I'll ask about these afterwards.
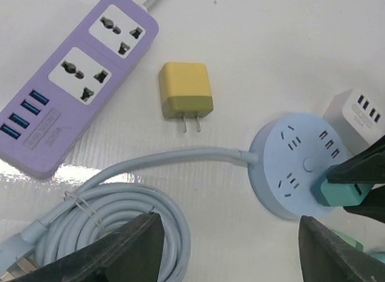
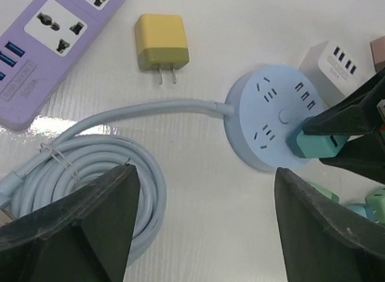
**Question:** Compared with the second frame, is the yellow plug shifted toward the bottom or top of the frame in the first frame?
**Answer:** bottom

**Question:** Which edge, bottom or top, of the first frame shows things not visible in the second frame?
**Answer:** top

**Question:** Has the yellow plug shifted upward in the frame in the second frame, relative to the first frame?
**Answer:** yes

